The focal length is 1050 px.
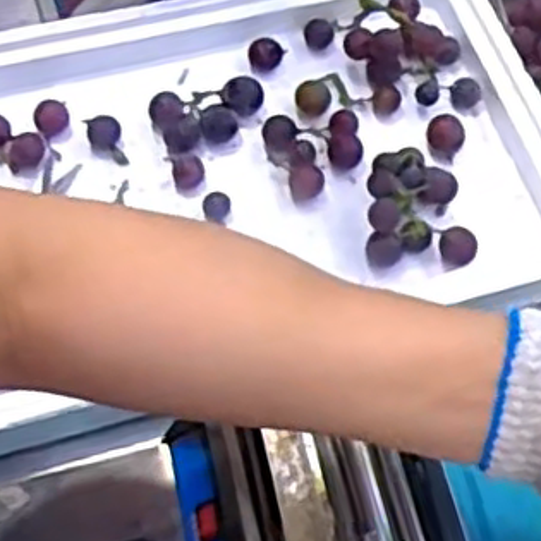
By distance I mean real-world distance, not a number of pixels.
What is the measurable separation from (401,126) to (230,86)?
5.16 inches

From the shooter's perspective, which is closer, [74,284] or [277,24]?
[74,284]

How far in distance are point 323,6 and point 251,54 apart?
0.070 metres

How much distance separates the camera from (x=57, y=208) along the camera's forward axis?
0.385 meters

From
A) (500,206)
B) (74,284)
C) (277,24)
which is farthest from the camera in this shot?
(277,24)

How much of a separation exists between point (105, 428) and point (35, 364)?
27.5 centimetres

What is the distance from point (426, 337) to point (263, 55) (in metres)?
0.478

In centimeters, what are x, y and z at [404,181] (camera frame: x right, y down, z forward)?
(9.2, -6.1, 71.1)

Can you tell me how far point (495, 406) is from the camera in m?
0.380

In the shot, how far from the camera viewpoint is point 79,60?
0.793 meters

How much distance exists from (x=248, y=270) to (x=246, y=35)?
1.549 feet

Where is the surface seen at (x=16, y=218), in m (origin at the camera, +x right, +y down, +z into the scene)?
(-0.091, -0.019, 0.377)

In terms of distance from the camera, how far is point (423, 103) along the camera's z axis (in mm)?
782

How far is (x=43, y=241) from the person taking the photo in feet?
1.233

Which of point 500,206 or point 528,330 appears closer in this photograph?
point 528,330

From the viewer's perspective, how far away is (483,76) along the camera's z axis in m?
0.836

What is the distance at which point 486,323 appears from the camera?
39.0 cm

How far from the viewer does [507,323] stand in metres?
0.389

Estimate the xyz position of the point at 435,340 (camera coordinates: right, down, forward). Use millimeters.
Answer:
(60, 25, 380)

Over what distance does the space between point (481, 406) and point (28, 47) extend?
526 mm

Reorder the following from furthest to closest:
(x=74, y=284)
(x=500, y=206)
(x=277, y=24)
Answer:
(x=277, y=24)
(x=500, y=206)
(x=74, y=284)

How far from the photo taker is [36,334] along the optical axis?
0.379m
